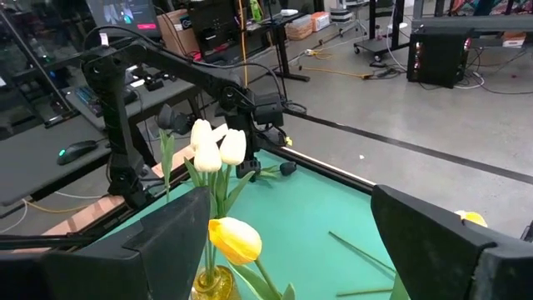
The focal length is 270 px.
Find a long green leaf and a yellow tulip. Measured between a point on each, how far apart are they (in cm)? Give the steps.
Long green leaf: at (234, 194), depth ≈ 37.2 cm
Yellow tulip: at (234, 237), depth ≈ 20.9 cm
Offset in the image plane ≈ 2.3 cm
Depth offset = 37.2 - 20.9 = 16.3 cm
Straight-line distance = √(offset in the image plane² + depth offset²) = √(2.3² + 16.3²) = 16.5 cm
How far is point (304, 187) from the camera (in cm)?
68.6
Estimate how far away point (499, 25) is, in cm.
238.7
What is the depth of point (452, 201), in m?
1.602
